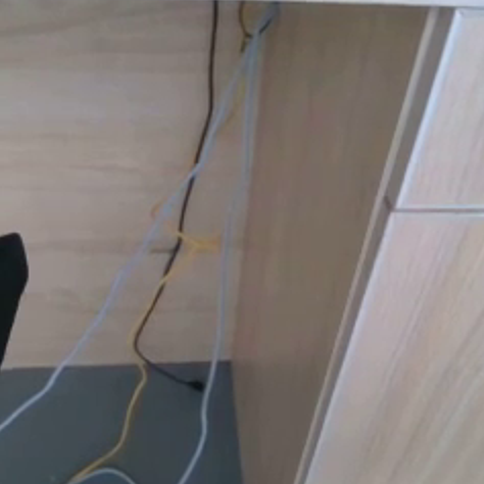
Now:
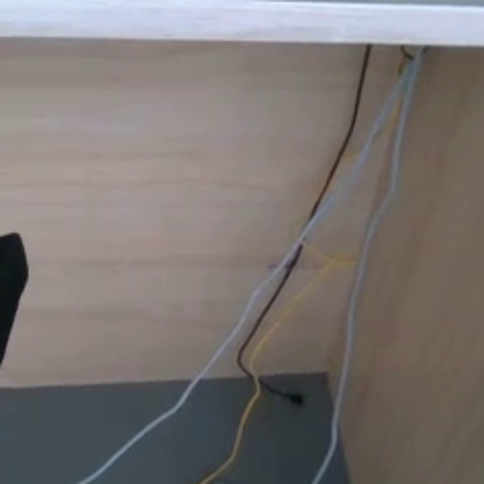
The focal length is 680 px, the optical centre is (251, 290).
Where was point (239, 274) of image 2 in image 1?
[124, 258]
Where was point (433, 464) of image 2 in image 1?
[276, 447]
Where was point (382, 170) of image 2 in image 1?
[249, 152]
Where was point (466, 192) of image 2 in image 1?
[288, 170]
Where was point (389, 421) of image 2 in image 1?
[255, 406]
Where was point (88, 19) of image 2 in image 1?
out of view
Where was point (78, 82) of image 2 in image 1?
out of view
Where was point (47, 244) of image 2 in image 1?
out of view
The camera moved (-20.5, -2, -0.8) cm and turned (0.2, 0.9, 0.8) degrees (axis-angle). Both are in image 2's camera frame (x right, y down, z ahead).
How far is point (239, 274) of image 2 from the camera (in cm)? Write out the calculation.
Match in image 1: (124, 258)
Lens distortion: small
Corrected for the turn = (124, 258) rotated by (-0.2, -0.9, -0.8) degrees = (113, 262)
Disparity in x = 113 - 239 = -126 px
Pixels from centre = 113 - 251 = -138 px
Depth = (focal length · move right - pixels from centre · move ahead) / disparity = (680 · (-20.5) - (-138) · (-0.8)) / (-126) = (-13940 - 110.4) / (-126) = -14050.4 / (-126) = 111.5 cm
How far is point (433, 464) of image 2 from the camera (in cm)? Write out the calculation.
Match in image 1: (276, 447)
Lens distortion: small
Corrected for the turn = (276, 447) rotated by (-0.2, -0.9, -0.8) degrees = (268, 449)
Disparity in x = 268 - 433 = -165 px
Pixels from centre = 268 - 251 = 17 px
Depth = (focal length · move right - pixels from centre · move ahead) / disparity = (680 · (-20.5) - 17 · (-0.8)) / (-165) = (-13940 - (-13.6)) / (-165) = -13926.4 / (-165) = 84.4 cm
